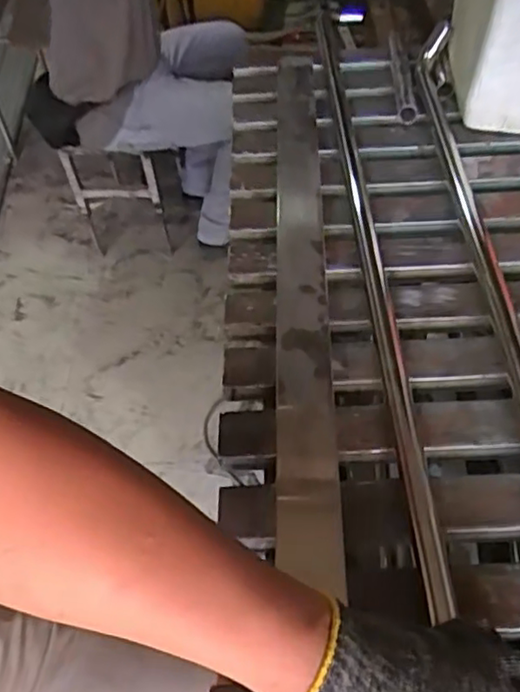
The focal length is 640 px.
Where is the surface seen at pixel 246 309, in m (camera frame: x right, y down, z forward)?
(-0.013, -0.036, 0.646)

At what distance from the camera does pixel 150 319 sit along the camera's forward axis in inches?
73.82

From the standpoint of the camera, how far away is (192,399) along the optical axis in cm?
176.5

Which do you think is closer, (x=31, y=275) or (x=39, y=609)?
(x=39, y=609)

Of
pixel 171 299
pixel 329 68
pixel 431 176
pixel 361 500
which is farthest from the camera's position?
pixel 171 299

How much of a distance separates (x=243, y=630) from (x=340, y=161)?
2.073 feet

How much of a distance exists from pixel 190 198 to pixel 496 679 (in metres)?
2.045

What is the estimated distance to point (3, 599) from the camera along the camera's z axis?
12.79 inches

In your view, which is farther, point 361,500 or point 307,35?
point 307,35

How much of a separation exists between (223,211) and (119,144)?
1.068 ft

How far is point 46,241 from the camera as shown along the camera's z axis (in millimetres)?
2206

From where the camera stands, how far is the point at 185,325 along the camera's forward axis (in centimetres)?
185.6

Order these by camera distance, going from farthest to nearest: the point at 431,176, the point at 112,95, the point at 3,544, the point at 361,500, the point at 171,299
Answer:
1. the point at 171,299
2. the point at 112,95
3. the point at 431,176
4. the point at 361,500
5. the point at 3,544

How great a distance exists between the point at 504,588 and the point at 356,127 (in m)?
0.624

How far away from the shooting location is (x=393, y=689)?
33.3 centimetres

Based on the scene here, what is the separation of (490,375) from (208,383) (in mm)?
1257

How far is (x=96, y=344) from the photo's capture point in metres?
1.832

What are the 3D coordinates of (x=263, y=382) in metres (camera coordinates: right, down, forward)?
(0.004, 0.035, 0.596)

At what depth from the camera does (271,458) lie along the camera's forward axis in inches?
21.38

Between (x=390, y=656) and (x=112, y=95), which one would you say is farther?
(x=112, y=95)

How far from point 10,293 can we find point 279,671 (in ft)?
6.168

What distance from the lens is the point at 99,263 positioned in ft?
6.929

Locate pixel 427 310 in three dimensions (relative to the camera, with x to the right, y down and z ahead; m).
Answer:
(0.165, -0.035, 0.627)
